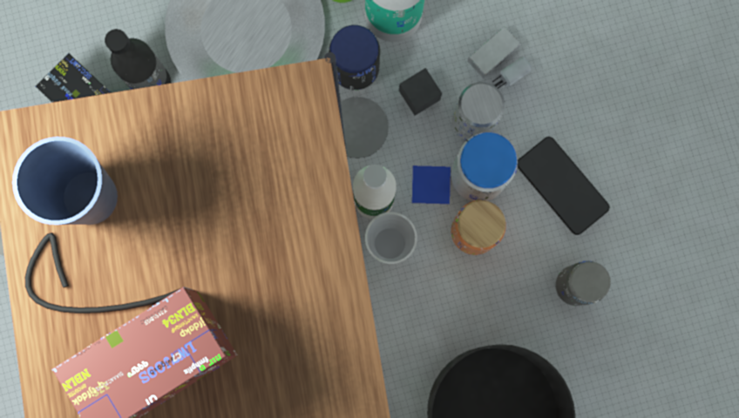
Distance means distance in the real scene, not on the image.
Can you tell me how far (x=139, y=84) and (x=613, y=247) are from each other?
739 millimetres

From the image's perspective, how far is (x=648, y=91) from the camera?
63.40 inches

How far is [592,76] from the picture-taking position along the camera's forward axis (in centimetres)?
161.3

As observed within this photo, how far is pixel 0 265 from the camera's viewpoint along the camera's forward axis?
5.168ft

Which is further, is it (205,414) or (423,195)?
(423,195)

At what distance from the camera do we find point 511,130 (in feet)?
5.257

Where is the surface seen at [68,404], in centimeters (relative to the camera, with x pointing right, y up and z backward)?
(-26.4, -17.1, -91.9)

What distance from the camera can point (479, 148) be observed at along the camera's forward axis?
57.44 inches

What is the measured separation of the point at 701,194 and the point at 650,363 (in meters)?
0.267

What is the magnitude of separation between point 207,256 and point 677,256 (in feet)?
2.903

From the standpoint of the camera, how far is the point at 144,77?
4.846 ft

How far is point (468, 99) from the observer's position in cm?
148.4

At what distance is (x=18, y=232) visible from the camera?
0.938 m

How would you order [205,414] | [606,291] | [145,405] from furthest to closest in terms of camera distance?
[606,291] → [205,414] → [145,405]

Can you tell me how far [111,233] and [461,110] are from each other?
0.673 m

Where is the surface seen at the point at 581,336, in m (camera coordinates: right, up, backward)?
(0.316, -0.190, -1.563)

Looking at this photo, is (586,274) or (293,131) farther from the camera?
(586,274)
